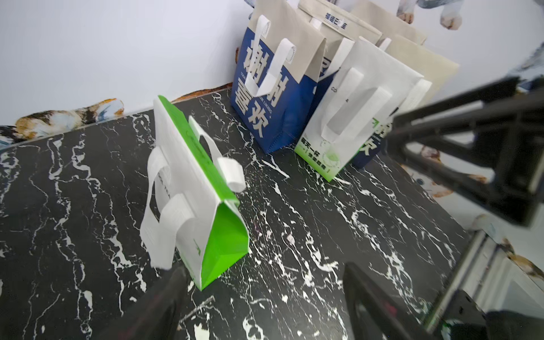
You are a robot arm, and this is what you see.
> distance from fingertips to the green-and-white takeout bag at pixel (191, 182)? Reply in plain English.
Estimated at 9.4 centimeters.
